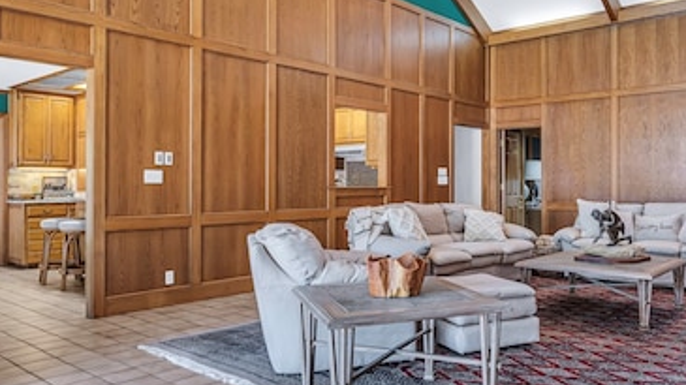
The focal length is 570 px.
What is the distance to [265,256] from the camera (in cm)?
334

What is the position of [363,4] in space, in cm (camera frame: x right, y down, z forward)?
(29, -235, 722)

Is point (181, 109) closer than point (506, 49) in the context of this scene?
Yes

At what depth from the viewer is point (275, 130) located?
20.5 ft

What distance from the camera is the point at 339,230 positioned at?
271 inches

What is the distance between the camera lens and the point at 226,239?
589cm

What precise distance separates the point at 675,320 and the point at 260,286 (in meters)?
3.34

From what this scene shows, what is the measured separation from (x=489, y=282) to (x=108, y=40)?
3.75 metres

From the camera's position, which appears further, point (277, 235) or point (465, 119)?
point (465, 119)

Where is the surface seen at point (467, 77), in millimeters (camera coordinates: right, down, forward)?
(2005, -1826, 8929)

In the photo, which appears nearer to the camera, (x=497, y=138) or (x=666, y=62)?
(x=666, y=62)

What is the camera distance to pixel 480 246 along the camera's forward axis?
572 centimetres

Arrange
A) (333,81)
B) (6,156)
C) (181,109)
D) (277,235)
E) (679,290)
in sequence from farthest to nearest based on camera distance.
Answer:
(6,156), (333,81), (181,109), (679,290), (277,235)

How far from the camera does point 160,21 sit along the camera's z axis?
5432mm

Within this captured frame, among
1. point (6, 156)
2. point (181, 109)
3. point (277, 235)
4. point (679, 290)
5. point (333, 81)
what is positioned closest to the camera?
point (277, 235)

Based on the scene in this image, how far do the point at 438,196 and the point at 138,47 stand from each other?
15.0 feet

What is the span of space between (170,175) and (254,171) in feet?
2.95

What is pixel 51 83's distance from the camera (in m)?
8.32

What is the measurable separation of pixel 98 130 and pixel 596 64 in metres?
6.70

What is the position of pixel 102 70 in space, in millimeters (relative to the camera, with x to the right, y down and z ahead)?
(-1959, -1009, 5070)

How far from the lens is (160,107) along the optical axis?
17.9 ft

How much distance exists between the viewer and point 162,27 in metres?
5.44

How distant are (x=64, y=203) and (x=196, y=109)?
373 centimetres
